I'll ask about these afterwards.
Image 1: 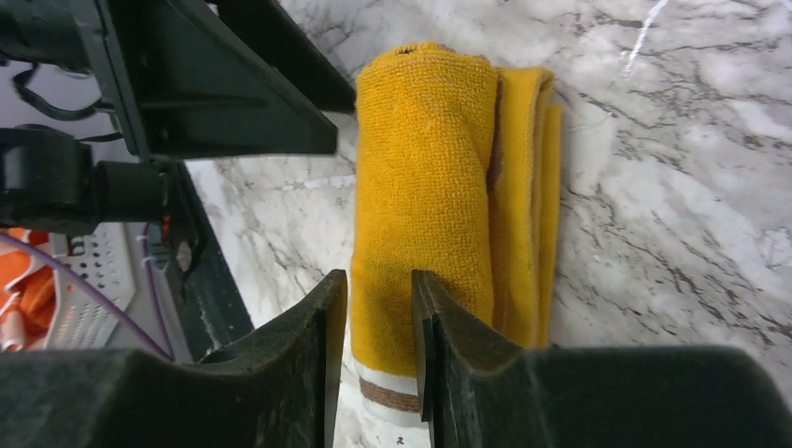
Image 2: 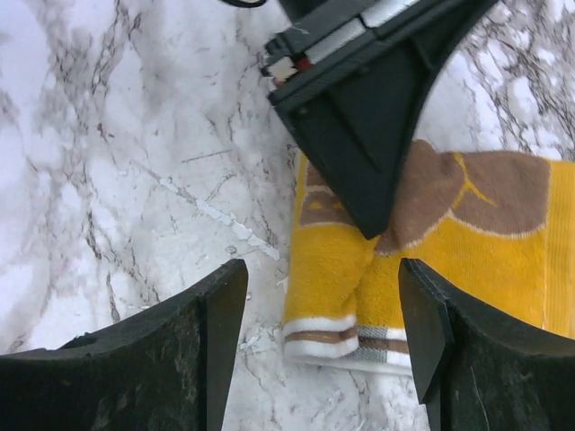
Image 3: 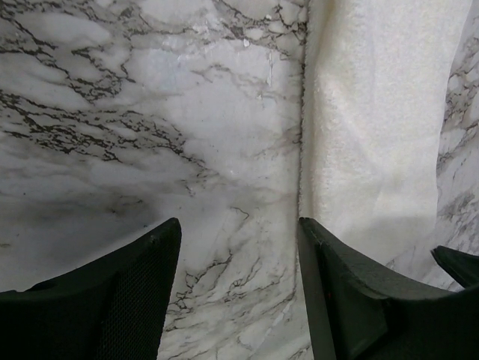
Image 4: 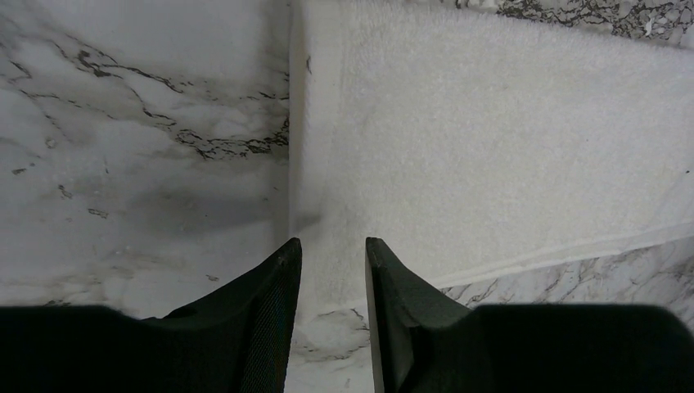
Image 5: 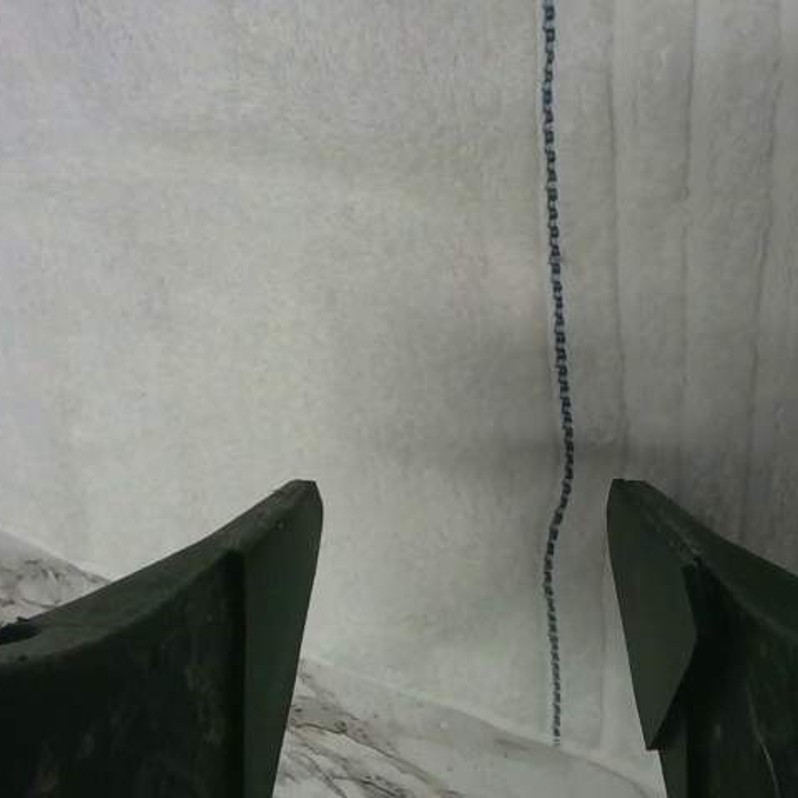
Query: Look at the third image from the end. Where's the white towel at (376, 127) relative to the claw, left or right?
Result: right
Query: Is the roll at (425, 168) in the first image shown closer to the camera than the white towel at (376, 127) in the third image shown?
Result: yes
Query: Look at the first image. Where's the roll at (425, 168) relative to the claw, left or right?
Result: right
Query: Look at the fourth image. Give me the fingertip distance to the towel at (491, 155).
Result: roughly 0.107 metres
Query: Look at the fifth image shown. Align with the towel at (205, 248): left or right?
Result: left
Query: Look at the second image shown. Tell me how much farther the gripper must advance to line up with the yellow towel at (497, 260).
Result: roughly 0.045 metres
